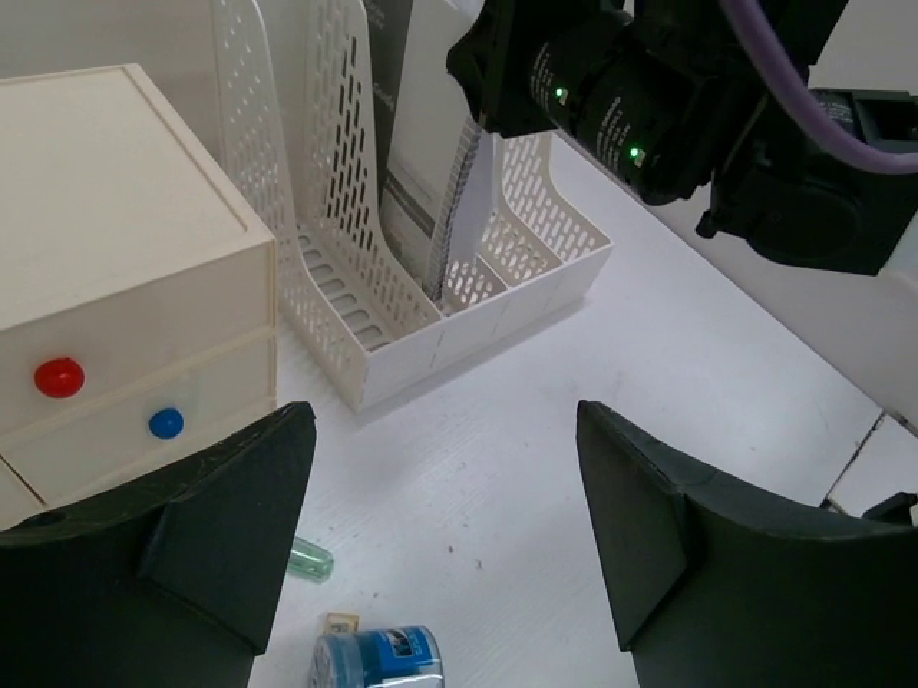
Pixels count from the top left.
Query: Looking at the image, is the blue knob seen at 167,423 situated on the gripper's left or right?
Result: Left.
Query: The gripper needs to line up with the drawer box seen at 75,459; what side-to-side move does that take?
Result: Left 215mm.
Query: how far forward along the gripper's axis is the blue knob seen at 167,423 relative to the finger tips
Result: 98mm.
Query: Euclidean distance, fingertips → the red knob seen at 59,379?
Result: 210mm.
